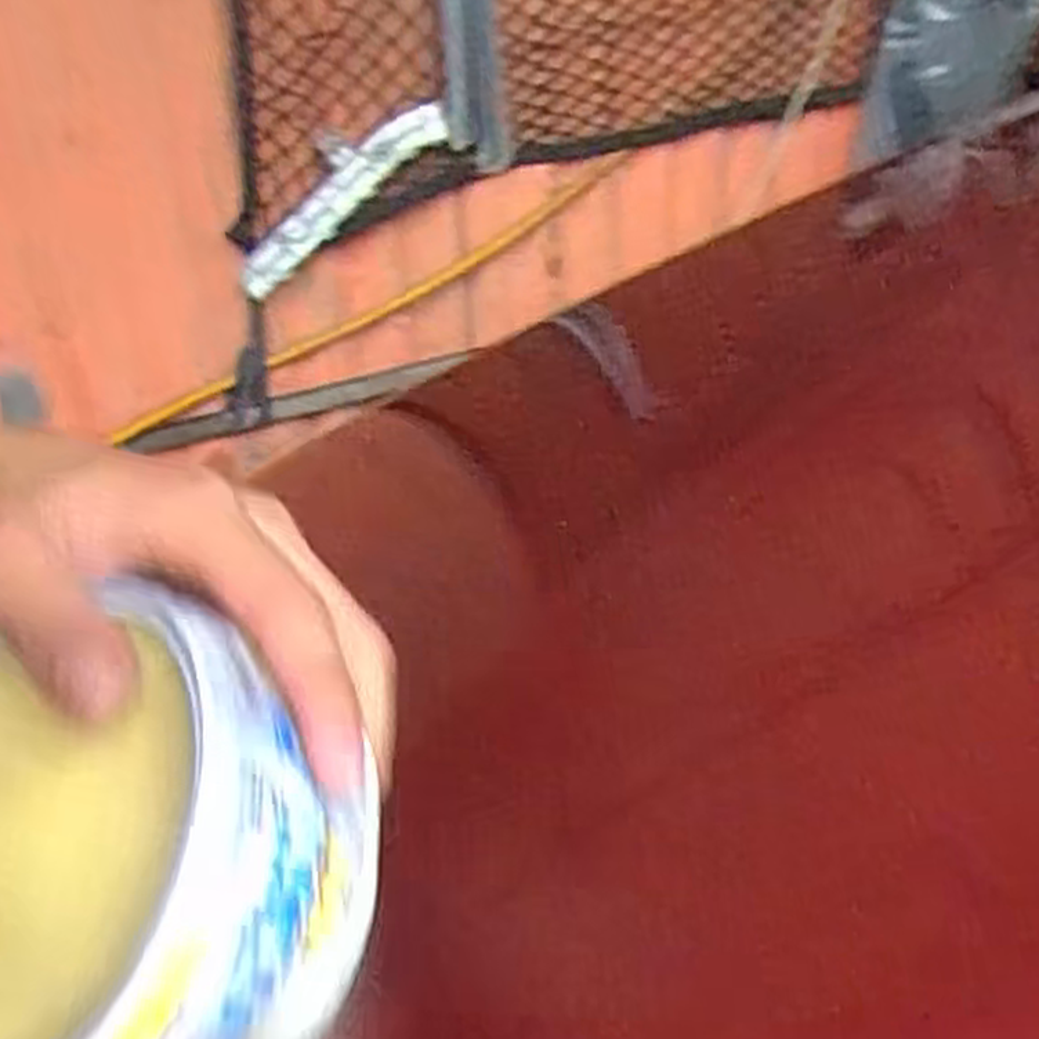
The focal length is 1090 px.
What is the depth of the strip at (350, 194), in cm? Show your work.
Opposite edges: (242, 276), (441, 104)
Actual size ~ 27.0 cm
Apparent size = sqrt((441 - 242)**2 + (276 - 104)**2) = 263 px
Depth = focal length * actual size / apparent size = 1090 * 27.0 / 263 = 111.9 cm
